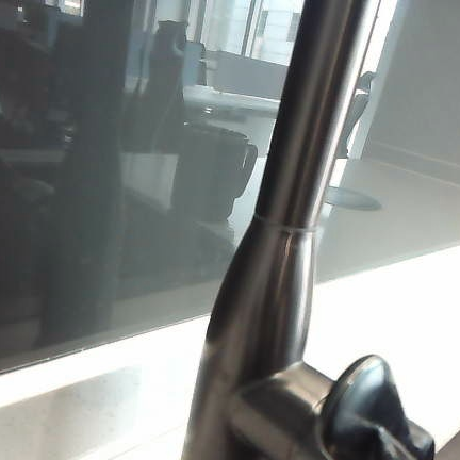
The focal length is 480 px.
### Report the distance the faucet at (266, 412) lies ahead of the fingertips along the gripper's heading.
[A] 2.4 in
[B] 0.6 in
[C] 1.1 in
A

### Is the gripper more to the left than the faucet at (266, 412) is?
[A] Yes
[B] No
A

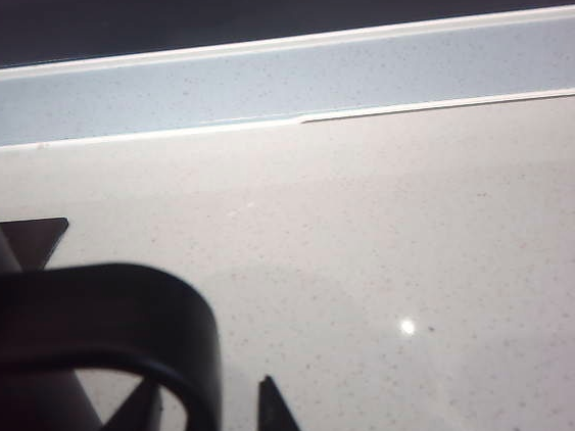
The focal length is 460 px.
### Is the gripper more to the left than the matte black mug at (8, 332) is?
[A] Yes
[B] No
B

